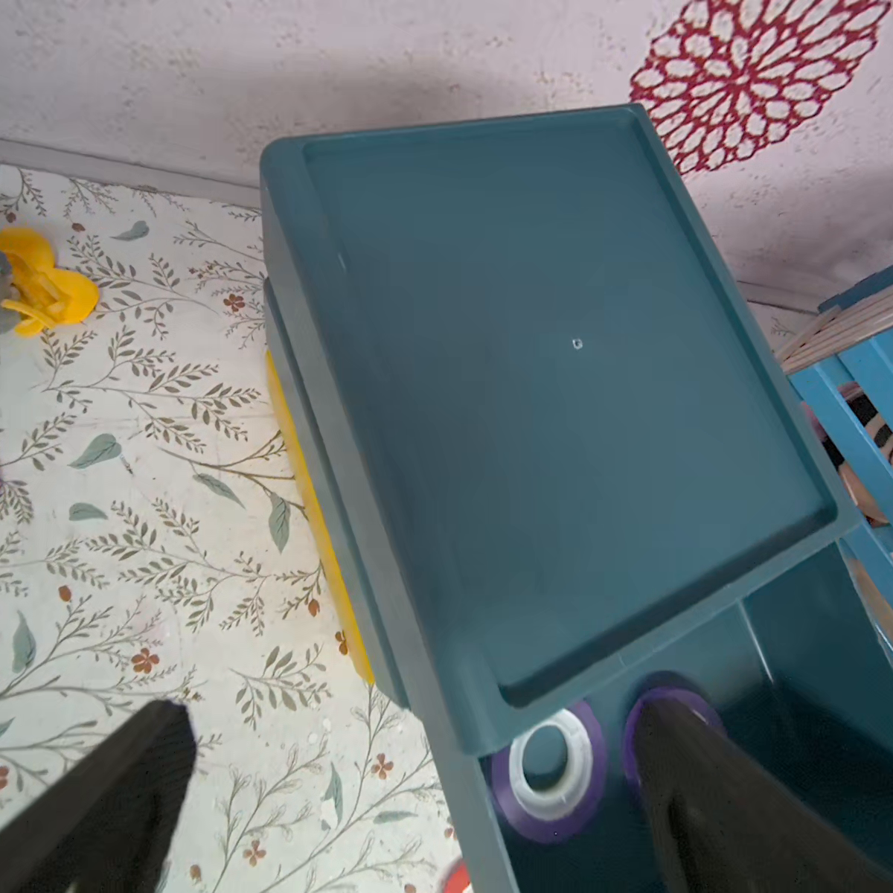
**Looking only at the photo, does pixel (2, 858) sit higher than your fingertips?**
No.

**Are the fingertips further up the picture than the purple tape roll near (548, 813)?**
Yes.

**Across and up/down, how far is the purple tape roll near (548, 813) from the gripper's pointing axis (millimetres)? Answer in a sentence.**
To line the gripper up with the purple tape roll near (548, 813) in its own frame, it should move 52 millimetres to the right and 139 millimetres down.

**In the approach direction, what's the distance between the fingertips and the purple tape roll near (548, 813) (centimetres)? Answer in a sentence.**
Along where the gripper points, the separation between its tips and the purple tape roll near (548, 813) is 6.0 centimetres.

